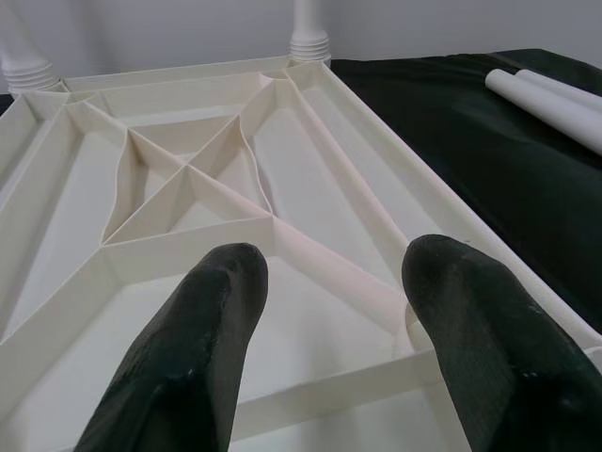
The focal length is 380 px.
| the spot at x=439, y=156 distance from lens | 0.34 metres |
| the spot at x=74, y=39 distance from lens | 0.53 metres |
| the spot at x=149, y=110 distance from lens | 0.43 metres |
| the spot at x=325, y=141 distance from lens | 0.33 metres |
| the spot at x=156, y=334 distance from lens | 0.06 metres |
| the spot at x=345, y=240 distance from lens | 0.24 metres |
